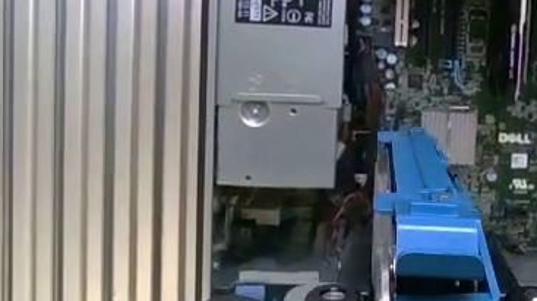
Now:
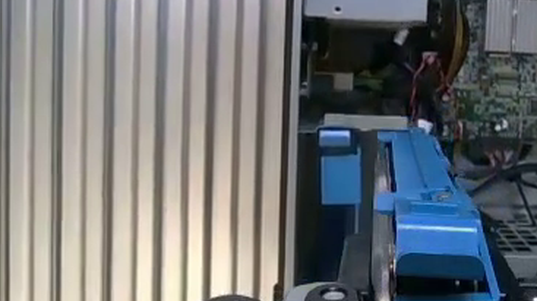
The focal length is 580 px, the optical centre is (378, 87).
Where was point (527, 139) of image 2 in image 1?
hidden
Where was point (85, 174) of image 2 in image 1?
[36, 277]
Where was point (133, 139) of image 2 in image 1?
[83, 243]
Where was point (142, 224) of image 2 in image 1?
out of view
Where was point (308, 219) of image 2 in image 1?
out of view
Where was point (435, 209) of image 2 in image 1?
on the gripper
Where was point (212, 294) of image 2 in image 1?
out of view
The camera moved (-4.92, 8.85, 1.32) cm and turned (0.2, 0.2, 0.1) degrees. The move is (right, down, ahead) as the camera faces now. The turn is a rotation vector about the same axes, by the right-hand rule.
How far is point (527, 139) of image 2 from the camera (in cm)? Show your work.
In image 1: hidden, so can't triangulate
Depth ≈ 45.2 cm
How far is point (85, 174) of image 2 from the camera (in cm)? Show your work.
In image 1: (36, 277)
Lens distortion: small
Without the rotation = (36, 277) rotated by (-0.2, -0.2, -0.1) degrees = (33, 280)
Disparity in y = 280 − 174 = 106 px
Pixels from centre = 280 − 87 = 193 px
Depth = (focal length × move down − pixels from centre × move ahead) / disparity = (580 × 8.85 − 193 × 1.32) / 106 = (5133 − 254.76) / 106 = 4878.24 / 106 = 46.0 cm
